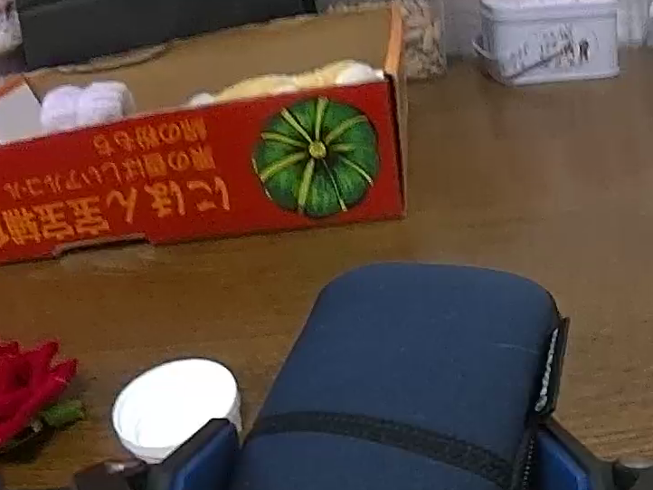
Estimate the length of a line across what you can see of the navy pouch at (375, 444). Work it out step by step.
Actual size: about 5.3 cm
Opposite edges: (259, 414), (525, 483)
Apparent size = sqrt((525 - 259)^2 + (483 - 414)^2) = 275 px
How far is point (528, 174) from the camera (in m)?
0.357
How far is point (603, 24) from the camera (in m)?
0.488
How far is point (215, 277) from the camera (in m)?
0.301
